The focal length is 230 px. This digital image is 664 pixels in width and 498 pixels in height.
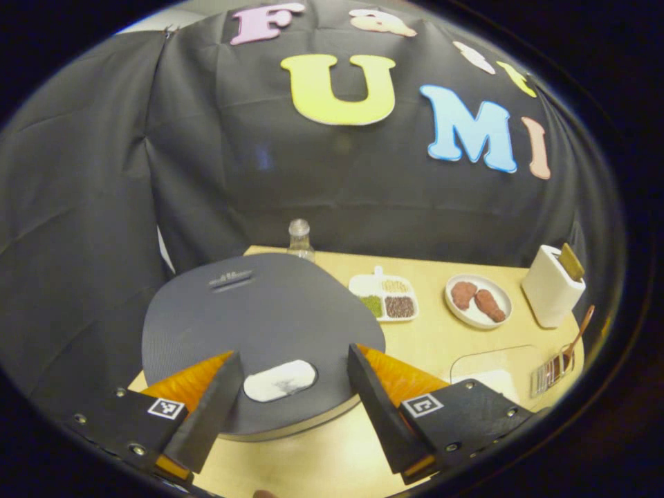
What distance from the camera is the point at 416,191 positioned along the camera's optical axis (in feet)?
2.109

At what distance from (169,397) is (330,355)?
0.417 ft

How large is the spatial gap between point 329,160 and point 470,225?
1.790 ft

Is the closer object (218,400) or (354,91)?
(218,400)

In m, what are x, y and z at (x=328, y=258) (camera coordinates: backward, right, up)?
(-0.711, -0.012, -0.034)

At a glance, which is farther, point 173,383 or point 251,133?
point 251,133

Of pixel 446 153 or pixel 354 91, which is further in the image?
pixel 446 153

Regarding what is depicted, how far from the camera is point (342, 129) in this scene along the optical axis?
0.553 m

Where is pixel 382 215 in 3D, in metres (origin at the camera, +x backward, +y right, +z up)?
(-0.689, 0.165, 0.121)

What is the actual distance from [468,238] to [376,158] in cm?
46.4

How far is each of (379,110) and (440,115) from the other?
201 mm

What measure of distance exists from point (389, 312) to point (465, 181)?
1.760ft

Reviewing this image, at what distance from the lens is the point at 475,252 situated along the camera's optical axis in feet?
2.408

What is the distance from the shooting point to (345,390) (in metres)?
0.131

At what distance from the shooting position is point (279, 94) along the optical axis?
1.604 ft

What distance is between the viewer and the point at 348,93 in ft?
1.622

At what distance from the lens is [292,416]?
10.8 cm

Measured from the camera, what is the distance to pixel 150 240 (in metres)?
0.587

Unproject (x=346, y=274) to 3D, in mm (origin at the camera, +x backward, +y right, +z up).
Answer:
(-627, 44, -83)

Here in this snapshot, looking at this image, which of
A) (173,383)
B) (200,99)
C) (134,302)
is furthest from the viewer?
(134,302)

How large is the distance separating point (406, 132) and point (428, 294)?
0.525 metres

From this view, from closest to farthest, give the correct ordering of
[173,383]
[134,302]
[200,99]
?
[173,383] < [200,99] < [134,302]

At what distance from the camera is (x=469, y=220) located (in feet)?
2.201
